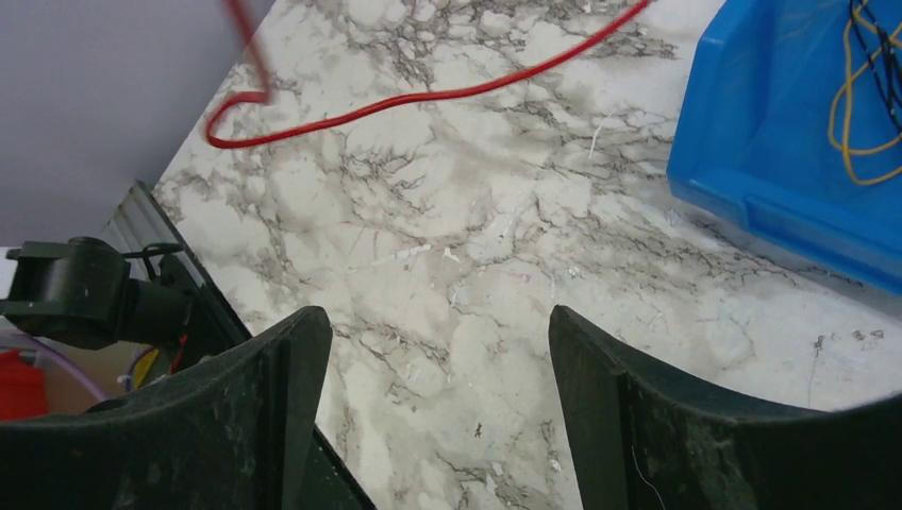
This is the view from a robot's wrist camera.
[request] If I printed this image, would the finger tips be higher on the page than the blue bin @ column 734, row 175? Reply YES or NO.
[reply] NO.
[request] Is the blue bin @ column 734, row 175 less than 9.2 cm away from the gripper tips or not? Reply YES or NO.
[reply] NO.
